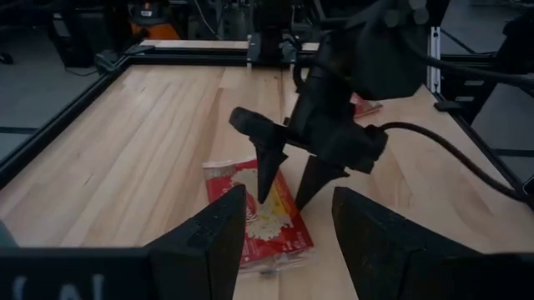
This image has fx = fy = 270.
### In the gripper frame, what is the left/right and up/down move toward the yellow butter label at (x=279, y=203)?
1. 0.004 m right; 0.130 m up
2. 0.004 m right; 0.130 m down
2. 0.004 m right; 0.130 m down

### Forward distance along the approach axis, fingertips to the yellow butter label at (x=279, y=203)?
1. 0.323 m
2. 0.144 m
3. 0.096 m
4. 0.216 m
4. 0.216 m

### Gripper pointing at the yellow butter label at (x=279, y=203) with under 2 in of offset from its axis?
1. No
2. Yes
1. No

